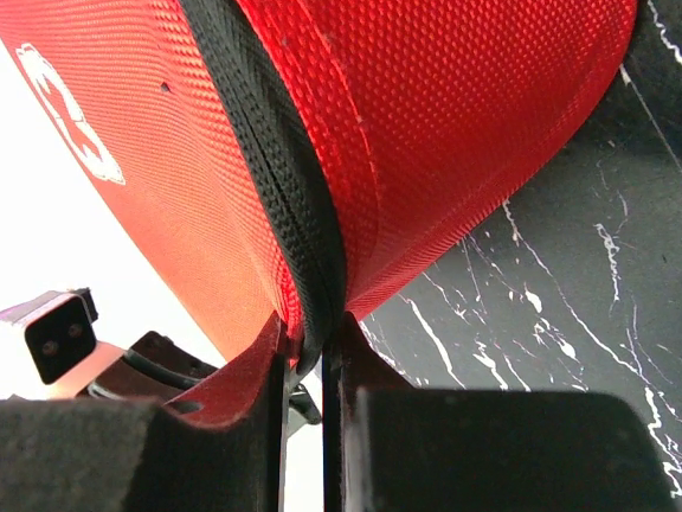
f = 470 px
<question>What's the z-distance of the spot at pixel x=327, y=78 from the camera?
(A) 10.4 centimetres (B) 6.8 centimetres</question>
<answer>B</answer>
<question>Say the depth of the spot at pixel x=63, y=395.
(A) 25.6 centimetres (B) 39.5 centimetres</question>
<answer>A</answer>
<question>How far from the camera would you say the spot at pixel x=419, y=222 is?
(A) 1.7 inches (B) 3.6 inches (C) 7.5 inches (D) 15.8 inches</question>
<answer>B</answer>
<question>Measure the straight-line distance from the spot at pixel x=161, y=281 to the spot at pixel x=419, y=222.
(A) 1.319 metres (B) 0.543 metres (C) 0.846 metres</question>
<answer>B</answer>
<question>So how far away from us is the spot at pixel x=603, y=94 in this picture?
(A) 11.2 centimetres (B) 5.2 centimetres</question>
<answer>A</answer>
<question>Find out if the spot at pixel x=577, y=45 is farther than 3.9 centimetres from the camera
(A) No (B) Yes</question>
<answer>B</answer>
